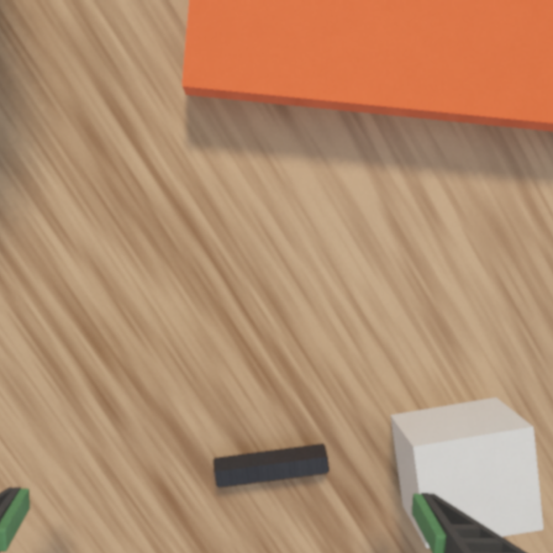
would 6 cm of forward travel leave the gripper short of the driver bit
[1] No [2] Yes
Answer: 1
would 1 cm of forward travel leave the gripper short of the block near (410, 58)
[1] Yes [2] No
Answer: 1
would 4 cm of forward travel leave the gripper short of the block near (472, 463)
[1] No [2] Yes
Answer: 1
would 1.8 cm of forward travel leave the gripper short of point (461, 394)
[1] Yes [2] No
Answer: 1
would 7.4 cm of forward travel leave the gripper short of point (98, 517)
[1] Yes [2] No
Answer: 2
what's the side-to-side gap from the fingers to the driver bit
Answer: Right by 1.4 cm.
